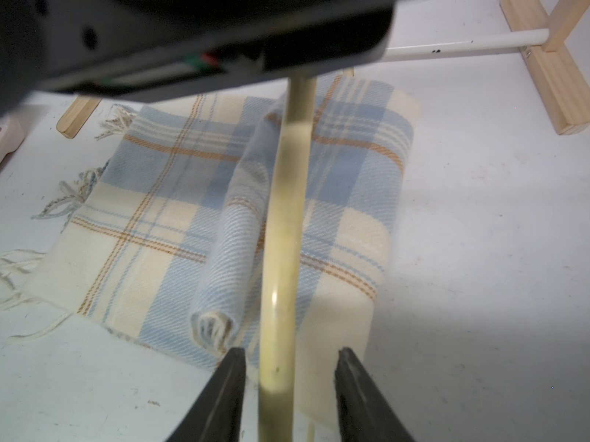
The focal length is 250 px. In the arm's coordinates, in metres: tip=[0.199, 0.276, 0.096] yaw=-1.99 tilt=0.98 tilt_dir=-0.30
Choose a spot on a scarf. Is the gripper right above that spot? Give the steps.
Scarf: pixel (159, 214)
Spot straight below the gripper: (286, 361)
Error right in the picture: about -0.136 m
Error up in the picture: about 0.117 m
Picture right, in the arm's axes = (cos(yaw), sin(yaw)) = (cos(-1.99), sin(-1.99)) = (-0.407, -0.913)
Picture up, in the arm's axes = (-sin(yaw), cos(yaw)) = (0.913, -0.407)
Move = error right * picture right + error up * picture up = -0.136 * (-0.407, -0.913) + 0.117 * (0.913, -0.407) = (0.162, 0.077) m
New position = tip + move = (0.199, 0.276) + (0.162, 0.077) = (0.361, 0.353) m
Distance to move = sqrt(0.162^2 + 0.077^2) = 0.179 m
Lined up (within 0.02 m)? 0.179 >= 0.02, so no
